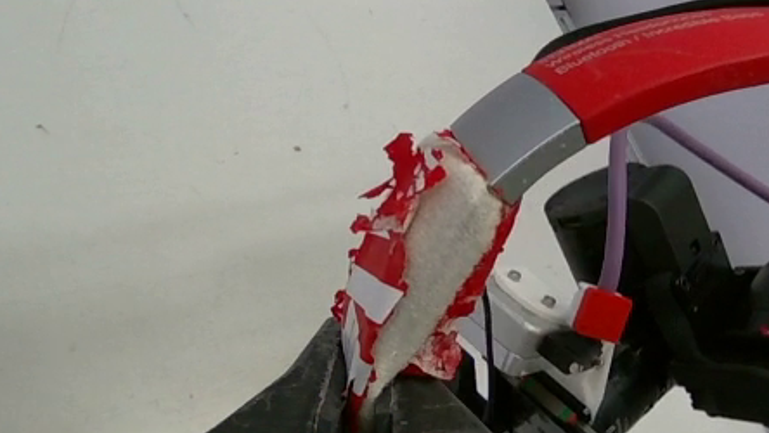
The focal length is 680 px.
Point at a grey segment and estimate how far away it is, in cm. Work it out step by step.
Location: (520, 132)
Endpoints: (481, 163), (561, 100)
Size in the image = sqrt((561 - 481)**2 + (163 - 100)**2) = 102 px
Actual size ~ 1.4 cm
Depth = focal length * actual size / size in the image = 680 * 1.4 / 102 = 9.3 cm
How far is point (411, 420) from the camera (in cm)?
8.9
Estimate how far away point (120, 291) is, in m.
0.502
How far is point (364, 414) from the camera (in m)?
0.102
